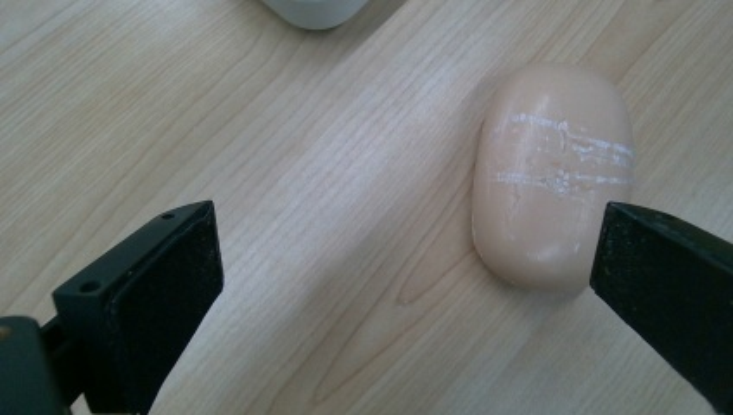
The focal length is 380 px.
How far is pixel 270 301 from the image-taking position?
0.508ft

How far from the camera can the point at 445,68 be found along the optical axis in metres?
0.172

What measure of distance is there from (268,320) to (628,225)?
0.129 metres

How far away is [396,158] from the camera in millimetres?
165

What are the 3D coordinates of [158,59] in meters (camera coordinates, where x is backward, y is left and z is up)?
(-0.177, 0.099, 0.070)

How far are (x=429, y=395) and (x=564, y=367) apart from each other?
5.4 cm

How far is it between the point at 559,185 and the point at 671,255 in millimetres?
66

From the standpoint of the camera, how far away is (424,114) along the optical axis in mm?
168

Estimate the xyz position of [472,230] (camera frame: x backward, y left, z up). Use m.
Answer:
(-0.144, -0.042, -0.009)

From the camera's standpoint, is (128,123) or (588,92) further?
(128,123)

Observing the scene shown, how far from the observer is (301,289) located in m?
0.155

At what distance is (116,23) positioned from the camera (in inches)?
7.19

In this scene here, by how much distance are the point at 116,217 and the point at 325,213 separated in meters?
0.092

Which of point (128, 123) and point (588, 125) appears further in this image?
point (128, 123)

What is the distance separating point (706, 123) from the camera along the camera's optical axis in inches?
6.44

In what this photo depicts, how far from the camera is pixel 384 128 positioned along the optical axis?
167mm

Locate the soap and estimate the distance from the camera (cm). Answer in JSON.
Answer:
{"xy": [552, 173], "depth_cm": 13.4}
